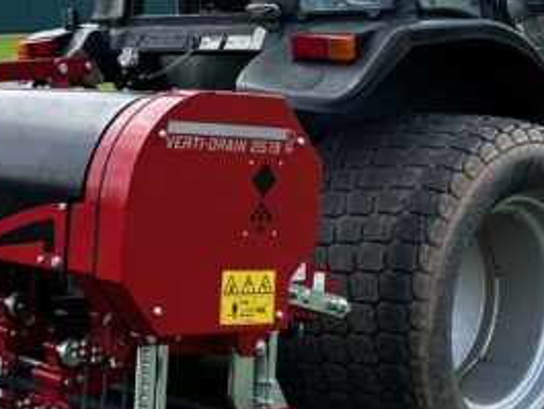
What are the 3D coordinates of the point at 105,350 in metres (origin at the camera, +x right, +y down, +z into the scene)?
(-0.37, 0.33, 3.13)

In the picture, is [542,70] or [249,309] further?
[542,70]

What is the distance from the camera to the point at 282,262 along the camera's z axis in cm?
317

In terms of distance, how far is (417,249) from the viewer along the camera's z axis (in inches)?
138

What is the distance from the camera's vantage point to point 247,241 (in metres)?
3.08

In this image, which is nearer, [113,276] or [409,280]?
[113,276]

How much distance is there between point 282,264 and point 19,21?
101 feet

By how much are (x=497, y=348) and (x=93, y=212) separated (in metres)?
1.73

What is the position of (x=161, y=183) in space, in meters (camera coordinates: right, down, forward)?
(-0.23, -0.04, 2.88)

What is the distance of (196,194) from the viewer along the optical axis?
2954mm

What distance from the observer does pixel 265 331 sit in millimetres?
3191

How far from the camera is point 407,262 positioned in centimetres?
350

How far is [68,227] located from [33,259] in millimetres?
129

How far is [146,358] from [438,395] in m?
0.86

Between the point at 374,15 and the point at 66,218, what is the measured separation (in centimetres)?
135

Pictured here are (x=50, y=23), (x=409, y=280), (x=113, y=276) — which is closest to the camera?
(x=113, y=276)

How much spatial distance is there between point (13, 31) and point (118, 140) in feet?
103

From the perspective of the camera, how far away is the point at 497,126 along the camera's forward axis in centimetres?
381

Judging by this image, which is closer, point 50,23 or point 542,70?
point 542,70

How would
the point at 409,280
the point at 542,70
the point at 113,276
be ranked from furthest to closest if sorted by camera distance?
the point at 542,70 > the point at 409,280 > the point at 113,276

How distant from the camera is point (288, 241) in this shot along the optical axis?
3179mm

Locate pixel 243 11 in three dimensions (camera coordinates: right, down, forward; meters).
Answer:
(-0.09, -0.60, 4.30)

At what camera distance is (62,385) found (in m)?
3.17
